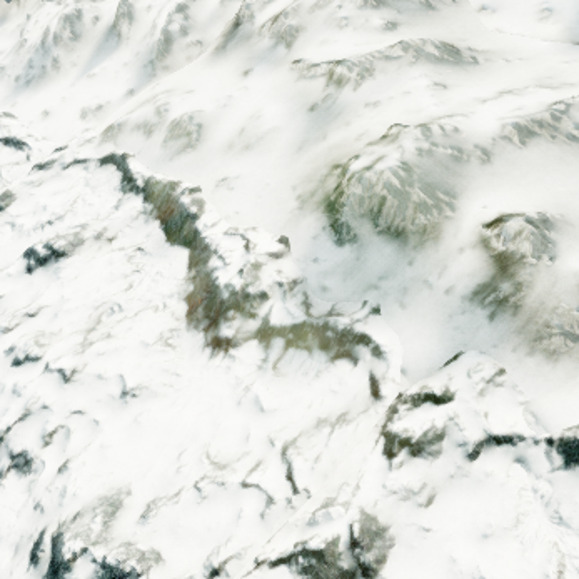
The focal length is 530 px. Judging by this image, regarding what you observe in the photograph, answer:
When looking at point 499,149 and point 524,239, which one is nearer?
point 524,239

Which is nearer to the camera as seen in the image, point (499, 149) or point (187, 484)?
point (187, 484)

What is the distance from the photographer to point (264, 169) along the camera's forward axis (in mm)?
6161

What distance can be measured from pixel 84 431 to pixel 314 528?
7.34ft

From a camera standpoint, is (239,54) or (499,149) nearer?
(499,149)

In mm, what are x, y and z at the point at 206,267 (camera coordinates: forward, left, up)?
(5333, 850, 220)

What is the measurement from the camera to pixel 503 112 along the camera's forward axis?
5.20 meters

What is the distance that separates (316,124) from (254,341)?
2.82 m

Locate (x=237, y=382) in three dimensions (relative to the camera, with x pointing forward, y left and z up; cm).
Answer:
(461, 46, -81)

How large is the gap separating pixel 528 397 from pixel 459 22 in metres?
5.33

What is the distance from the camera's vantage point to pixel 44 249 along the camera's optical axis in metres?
6.10

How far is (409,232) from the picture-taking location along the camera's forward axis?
15.7ft

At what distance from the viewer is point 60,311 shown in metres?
5.56

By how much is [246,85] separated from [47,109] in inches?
152

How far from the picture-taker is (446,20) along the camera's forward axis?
7.11m

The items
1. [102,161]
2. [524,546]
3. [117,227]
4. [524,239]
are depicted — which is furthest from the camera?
[102,161]

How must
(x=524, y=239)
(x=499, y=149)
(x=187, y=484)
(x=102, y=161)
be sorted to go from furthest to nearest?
1. (x=102, y=161)
2. (x=499, y=149)
3. (x=524, y=239)
4. (x=187, y=484)

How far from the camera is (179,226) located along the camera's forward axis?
600cm

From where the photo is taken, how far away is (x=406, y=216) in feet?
15.7

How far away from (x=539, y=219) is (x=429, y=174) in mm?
996

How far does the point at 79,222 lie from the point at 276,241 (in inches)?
113

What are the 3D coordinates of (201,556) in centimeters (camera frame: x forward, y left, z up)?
(369, 62, -185)

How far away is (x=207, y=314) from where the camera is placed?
5105 mm
